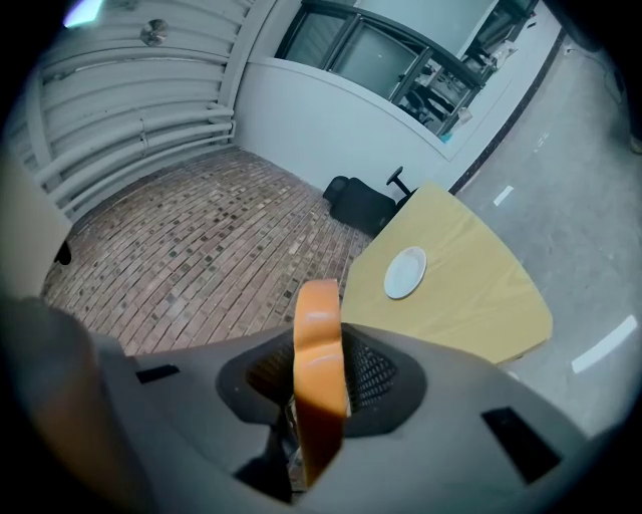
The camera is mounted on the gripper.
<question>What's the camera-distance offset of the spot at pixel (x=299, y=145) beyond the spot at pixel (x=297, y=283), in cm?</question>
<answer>59.1 cm</answer>
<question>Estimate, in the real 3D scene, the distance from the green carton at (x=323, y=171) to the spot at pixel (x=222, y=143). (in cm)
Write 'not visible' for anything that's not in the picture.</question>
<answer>not visible</answer>
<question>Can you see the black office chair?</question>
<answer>Yes</answer>
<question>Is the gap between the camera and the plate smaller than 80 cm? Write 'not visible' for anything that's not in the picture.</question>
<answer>Yes</answer>
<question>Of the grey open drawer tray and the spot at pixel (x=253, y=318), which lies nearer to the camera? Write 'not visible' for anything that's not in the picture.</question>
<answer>not visible</answer>
